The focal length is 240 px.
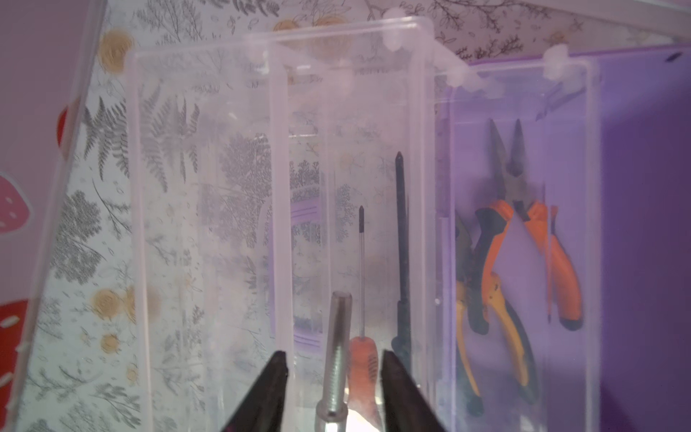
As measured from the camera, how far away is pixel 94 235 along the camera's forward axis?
0.829 feet

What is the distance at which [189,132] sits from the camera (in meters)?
0.240

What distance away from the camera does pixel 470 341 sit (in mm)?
214

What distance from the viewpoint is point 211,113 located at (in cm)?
23.7

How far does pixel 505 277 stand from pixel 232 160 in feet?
0.887

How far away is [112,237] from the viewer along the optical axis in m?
0.251

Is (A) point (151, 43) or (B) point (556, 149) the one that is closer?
(B) point (556, 149)

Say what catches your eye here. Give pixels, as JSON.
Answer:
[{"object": "silver rod", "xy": [338, 328]}]

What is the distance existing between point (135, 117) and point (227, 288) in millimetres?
187

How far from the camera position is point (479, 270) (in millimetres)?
213

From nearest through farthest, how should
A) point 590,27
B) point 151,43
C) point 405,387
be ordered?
point 405,387
point 590,27
point 151,43

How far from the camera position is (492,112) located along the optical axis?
21.1 cm

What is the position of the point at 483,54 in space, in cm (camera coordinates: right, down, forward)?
(12.9, -14.0, 21.1)

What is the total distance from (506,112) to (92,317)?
448mm

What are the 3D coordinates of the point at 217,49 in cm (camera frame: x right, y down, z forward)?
(-11.4, -16.0, 23.5)

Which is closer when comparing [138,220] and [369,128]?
[369,128]

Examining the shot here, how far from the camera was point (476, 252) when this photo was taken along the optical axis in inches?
8.42

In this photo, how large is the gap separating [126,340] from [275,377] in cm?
27.0
